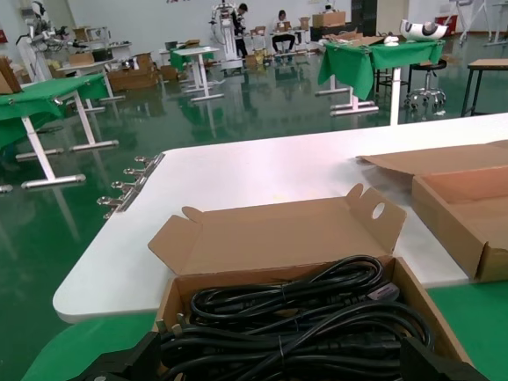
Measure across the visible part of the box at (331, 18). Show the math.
Physical size ≈ 43.5 cm
Opposite edges: (313, 20), (345, 18)
Size in pixels = √((345 − 313)² + (20 − 18)²) = 32 px
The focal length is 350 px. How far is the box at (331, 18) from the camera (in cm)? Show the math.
Distance = focal length × physical size ÷ size in pixels = 350 × 43.5 ÷ 32 = 475.8 cm
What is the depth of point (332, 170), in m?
0.702
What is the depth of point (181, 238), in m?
0.459
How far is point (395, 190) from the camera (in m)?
0.598
